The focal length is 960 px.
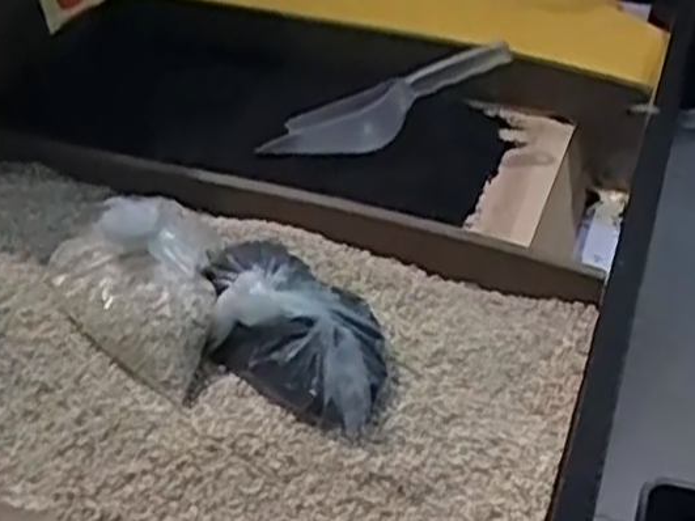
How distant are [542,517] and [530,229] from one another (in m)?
0.386

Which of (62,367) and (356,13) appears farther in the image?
(356,13)

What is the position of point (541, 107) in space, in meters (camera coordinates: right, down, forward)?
(0.235, -0.185, 1.163)

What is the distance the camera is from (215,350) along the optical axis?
28.40 inches

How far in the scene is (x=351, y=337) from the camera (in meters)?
0.687

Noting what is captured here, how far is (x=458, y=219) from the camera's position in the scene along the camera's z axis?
1.048 m

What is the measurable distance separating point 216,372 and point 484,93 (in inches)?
24.12

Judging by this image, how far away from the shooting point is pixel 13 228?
0.846m

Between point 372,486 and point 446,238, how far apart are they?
284mm

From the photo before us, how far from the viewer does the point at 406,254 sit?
91.1 cm

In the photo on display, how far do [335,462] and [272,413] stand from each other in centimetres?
5.6

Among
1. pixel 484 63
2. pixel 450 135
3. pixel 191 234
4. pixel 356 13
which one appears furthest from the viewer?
pixel 356 13

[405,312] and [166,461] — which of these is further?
[405,312]

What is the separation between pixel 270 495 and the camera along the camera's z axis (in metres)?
0.659

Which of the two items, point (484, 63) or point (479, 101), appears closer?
point (484, 63)

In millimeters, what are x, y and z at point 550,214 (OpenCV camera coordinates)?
(221, -51, 1048)

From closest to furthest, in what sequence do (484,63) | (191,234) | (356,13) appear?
(191,234) → (484,63) → (356,13)

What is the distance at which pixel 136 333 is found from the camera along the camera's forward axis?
69.4cm

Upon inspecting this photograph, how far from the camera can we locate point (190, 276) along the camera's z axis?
70.9 centimetres

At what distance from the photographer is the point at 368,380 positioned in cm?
68.4

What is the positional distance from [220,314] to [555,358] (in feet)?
0.994

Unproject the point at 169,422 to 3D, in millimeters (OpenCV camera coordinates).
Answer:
(-124, 112, 672)

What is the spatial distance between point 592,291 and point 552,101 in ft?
1.161
